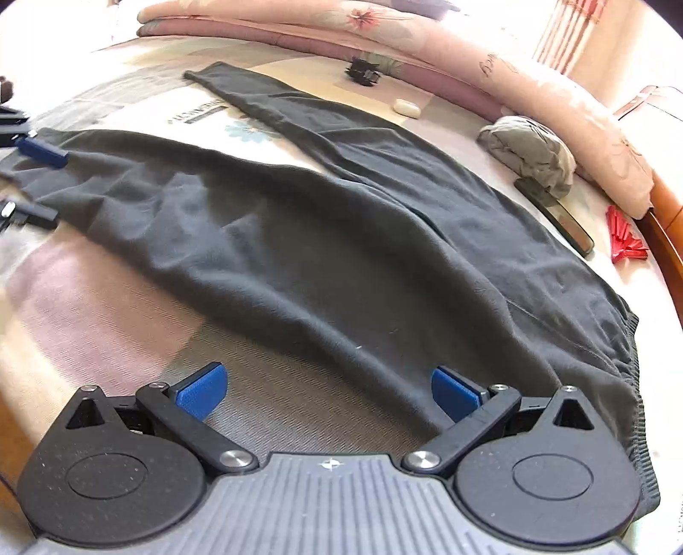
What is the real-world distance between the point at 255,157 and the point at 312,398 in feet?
0.825

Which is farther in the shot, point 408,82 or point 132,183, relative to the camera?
point 408,82

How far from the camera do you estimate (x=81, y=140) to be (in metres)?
0.263

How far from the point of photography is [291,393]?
164 mm

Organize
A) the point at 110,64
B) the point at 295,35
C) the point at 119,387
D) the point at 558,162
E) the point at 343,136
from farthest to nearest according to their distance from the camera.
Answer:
1. the point at 295,35
2. the point at 110,64
3. the point at 558,162
4. the point at 343,136
5. the point at 119,387

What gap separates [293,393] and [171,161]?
237mm

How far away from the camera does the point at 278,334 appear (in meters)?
0.171

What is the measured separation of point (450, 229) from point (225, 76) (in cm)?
47.4

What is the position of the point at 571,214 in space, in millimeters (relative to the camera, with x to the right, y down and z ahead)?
(411, -135, 420)

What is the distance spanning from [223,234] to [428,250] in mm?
142

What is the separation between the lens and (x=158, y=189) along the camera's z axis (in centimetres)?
22.3

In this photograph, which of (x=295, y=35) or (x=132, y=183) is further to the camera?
(x=295, y=35)

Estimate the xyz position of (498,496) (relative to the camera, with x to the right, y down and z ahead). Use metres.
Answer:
(0.028, 0.033, 0.039)

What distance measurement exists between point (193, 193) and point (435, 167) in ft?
0.920

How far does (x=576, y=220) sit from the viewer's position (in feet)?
1.357

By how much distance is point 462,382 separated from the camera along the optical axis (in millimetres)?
111

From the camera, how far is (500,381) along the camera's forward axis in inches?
7.33

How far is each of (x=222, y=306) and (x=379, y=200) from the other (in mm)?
129

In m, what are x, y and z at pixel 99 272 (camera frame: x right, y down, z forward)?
(-0.161, -0.015, 0.179)

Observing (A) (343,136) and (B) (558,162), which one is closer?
(A) (343,136)

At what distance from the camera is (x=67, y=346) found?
0.144m

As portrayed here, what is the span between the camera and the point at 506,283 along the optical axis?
0.818ft

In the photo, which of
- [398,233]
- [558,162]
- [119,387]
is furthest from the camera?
[558,162]
